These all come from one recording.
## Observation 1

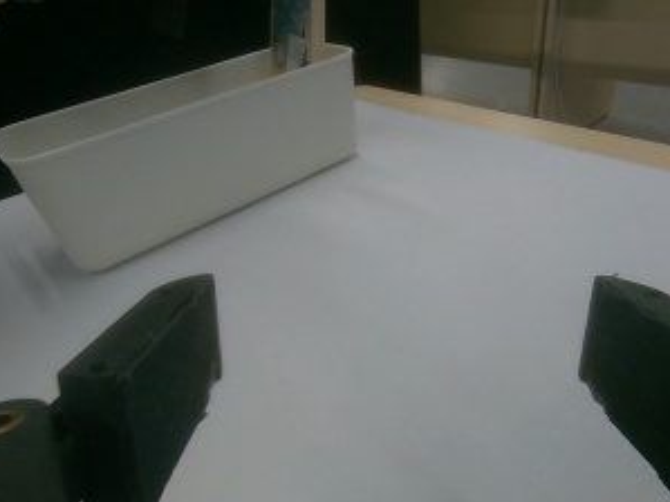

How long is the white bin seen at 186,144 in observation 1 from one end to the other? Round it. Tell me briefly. Maybe 0.25 metres.
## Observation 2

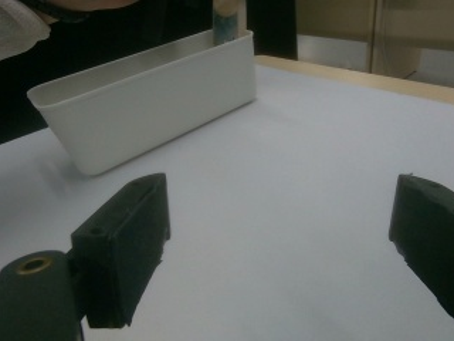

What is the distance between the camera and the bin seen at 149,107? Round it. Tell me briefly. Around 0.36 metres.
